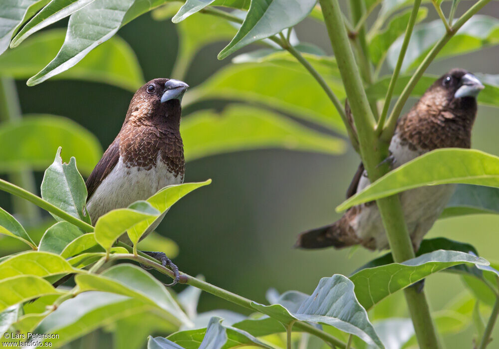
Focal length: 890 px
I'd like the distance from the camera to the brown bird at pixel 141,155. Answer in centimetres. Use a full sentence.

Relative to the camera, the brown bird at pixel 141,155 sits at a depth of 37.1 cm.

